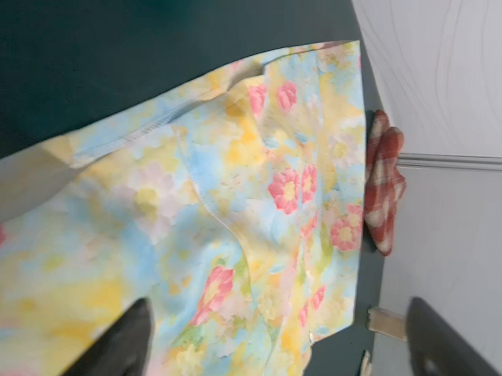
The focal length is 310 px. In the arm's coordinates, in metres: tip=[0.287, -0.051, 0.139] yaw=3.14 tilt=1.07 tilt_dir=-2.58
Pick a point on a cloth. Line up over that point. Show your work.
Cloth: at (192, 204)
Spot straight below the gripper: (71, 251)
Offset right in the image ≈ 0.078 m
Offset up in the image ≈ 0.014 m
Image right, in the arm's axes = (cos(yaw), sin(yaw)) = (cos(3.14), sin(3.14)) = (-1.000, 0.002)
Image up, in the arm's axes = (-sin(yaw), cos(yaw)) = (-0.002, -1.000)
Move = offset right × image right + offset up × image up = 0.078 × (-1.000, 0.002) + 0.014 × (-0.002, -1.000) = (-0.078, -0.014) m
Target = tip + move = (0.287, -0.051) + (-0.078, -0.014) = (0.209, -0.065) m
Length of the move = √((-0.078)² + (-0.014)²) = 0.079 m
Lined up before moving (within 0.02 m)? 0.079 ≥ 0.02, so no
